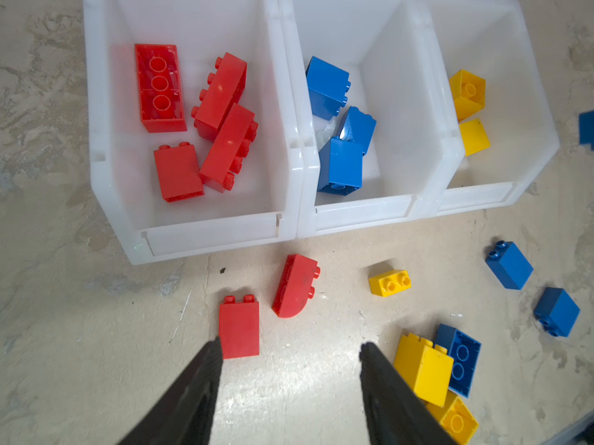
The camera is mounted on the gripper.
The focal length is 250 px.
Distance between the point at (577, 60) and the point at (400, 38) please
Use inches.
14.6 inches
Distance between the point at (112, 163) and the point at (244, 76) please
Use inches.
5.3 inches
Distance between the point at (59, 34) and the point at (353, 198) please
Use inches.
11.6 inches
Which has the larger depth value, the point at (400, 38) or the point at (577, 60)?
The more distant is the point at (577, 60).
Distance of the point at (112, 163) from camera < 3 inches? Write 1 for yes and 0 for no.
0
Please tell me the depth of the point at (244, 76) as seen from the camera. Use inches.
Roughly 8.6 inches from the viewpoint.
